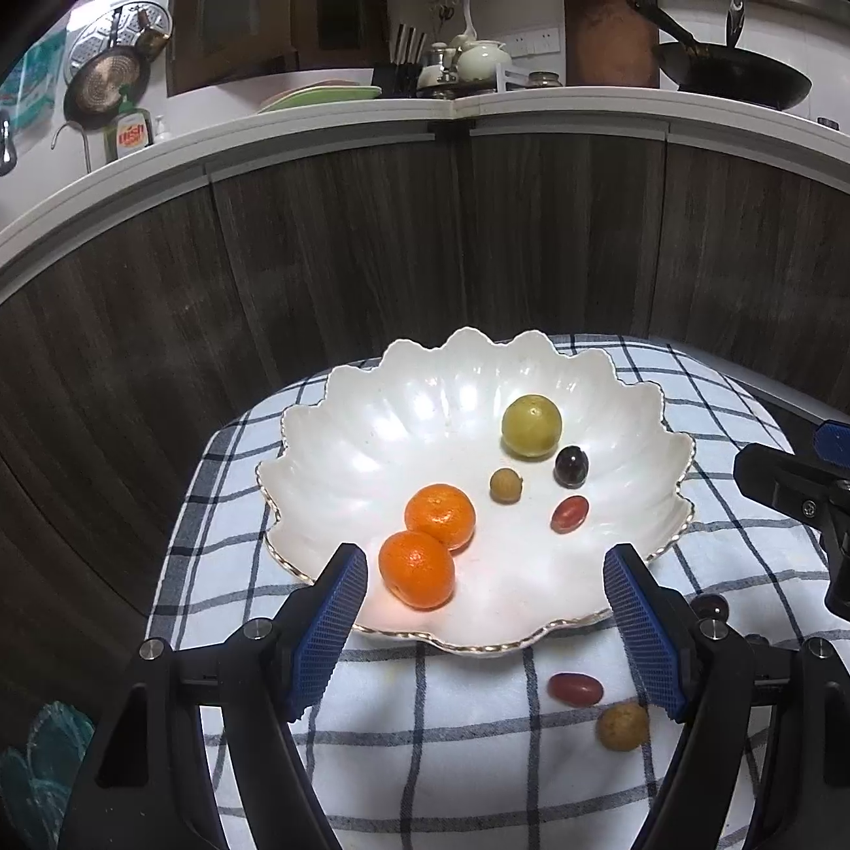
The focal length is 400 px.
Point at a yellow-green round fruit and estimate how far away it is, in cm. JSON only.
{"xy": [531, 426], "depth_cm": 29.5}
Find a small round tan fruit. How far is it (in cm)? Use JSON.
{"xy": [622, 727], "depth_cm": 15.0}
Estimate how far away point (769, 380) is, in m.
0.486
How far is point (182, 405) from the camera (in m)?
0.413
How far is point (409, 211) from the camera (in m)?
0.581
